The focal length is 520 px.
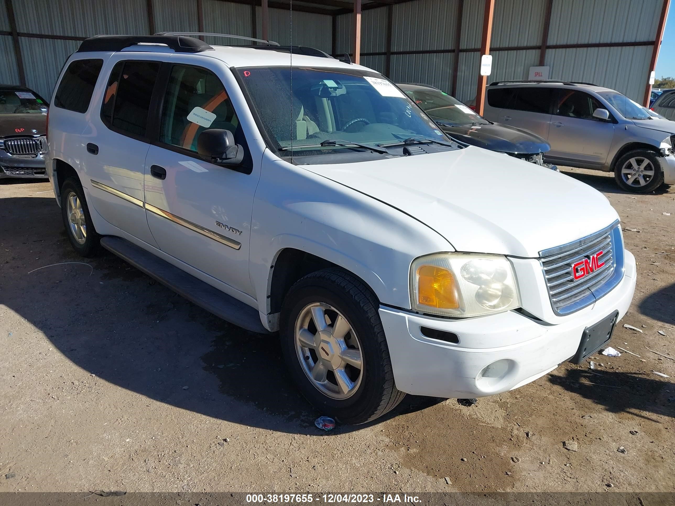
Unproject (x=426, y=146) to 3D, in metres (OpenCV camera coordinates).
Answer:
(0.61, -0.73, 3.57)

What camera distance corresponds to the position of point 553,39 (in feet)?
55.9

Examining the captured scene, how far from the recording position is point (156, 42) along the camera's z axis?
4.05 meters

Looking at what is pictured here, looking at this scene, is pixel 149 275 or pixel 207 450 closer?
pixel 207 450

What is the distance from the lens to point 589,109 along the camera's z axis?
32.5ft

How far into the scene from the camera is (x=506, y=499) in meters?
2.38

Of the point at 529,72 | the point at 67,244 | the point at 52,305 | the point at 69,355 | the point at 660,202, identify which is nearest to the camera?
the point at 69,355

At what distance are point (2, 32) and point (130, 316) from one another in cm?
1526

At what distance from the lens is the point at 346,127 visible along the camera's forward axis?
3.44m

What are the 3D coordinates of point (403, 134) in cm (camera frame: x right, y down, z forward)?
(46, -83, 364)

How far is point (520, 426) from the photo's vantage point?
9.53ft

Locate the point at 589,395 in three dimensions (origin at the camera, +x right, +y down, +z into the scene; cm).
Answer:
(154, 87, 320)

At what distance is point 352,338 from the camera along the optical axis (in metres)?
2.69

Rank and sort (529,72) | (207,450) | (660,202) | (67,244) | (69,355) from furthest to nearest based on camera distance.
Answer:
(529,72)
(660,202)
(67,244)
(69,355)
(207,450)

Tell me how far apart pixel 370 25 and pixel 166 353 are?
2219cm

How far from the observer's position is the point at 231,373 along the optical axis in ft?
11.0

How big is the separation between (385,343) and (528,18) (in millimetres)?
18306

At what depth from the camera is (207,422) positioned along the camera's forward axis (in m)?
2.89

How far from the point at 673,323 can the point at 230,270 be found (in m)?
3.51

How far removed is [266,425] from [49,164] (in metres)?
3.90

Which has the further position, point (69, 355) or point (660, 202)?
point (660, 202)

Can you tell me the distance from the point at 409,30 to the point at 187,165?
65.9 ft

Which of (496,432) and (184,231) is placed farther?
(184,231)
